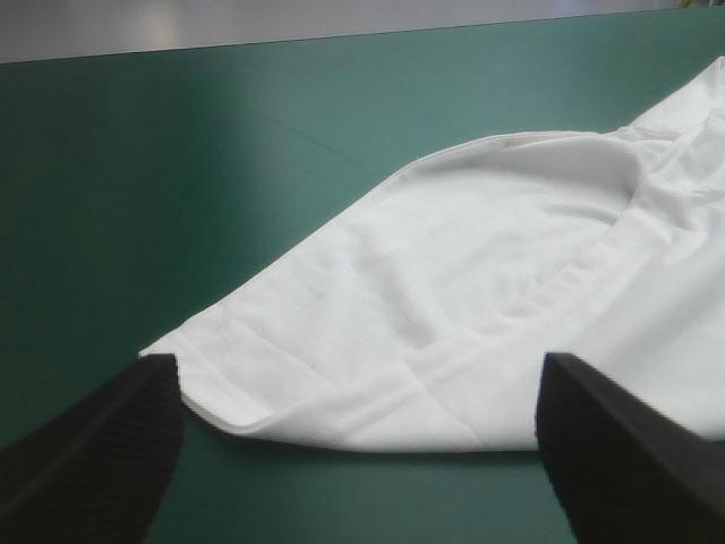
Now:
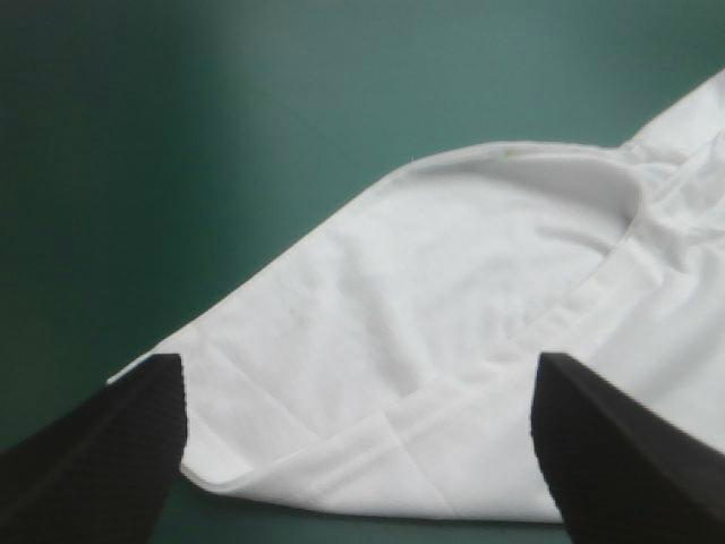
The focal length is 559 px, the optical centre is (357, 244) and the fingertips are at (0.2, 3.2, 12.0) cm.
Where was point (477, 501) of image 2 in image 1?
[504, 432]
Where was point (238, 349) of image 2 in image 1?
[262, 322]
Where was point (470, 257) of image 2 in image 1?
[480, 234]
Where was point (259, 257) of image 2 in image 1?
[276, 250]
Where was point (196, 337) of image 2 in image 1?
[222, 314]
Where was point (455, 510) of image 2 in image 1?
[483, 440]
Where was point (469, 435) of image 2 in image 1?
[491, 377]
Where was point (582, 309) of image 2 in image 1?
[593, 268]
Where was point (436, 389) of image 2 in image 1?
[454, 340]
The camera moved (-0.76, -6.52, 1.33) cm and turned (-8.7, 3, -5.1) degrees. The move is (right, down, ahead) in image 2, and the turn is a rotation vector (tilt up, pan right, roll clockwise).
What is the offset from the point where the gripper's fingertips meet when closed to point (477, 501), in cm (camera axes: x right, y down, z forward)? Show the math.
Same point in image 1: (504, 432)
Lens distortion: small
Without the rotation = (504, 432) rotated by (8.7, -3, 5.1) degrees = (455, 350)
Shift in y = 350 - 501 = -151 px
Pixels from centre = 350 - 244 = 106 px
Depth = (focal length * move down - pixels from centre * move ahead) / shift = (559 * (-6.52) - 106 * 1.33) / (-151) = (-3644.68 - 140.98) / (-151) = -3785.66 / (-151) = 25.1 cm
Right of the camera = (x - centre x) * depth / focal length = (477 - 357) * 25.1 / 559 = 5.4 cm
Down from the camera = (y - centre y) * depth / focal length = (501 - 244) * 25.1 / 559 = 11.5 cm
Offset = (right, down, depth) - fingertips = (5.4, 11.5, 25.1) - (0.2, 3.2, 12.0) = (5.2, 8.3, 13.1) cm
Would the fingertips close on that exact spot? no
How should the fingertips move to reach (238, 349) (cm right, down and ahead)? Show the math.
Same point in image 1: (262, 322)
Lens distortion: small
Without the rotation = (262, 322) rotated by (8.7, -3, 5.1) degrees = (230, 227)
Shift in y = 227 - 349 = -122 px
Pixels from centre = 227 - 244 = -17 px
Depth = (focal length * move down - pixels from centre * move ahead) / shift = (559 * (-6.52) - (-17) * 1.33) / (-122) = (-3644.68 - (-22.61)) / (-122) = -3622.07 / (-122) = 29.7 cm
Right of the camera = (x - centre x) * depth / focal length = (238 - 357) * 29.7 / 559 = -6.3 cm
Down from the camera = (y - centre y) * depth / focal length = (349 - 244) * 29.7 / 559 = 5.6 cm
Offset = (right, down, depth) - fingertips = (-6.3, 5.6, 29.7) - (0.2, 3.2, 12.0) = (-6.5, 2.4, 17.7) cm
Would the fingertips close on that exact spot? no
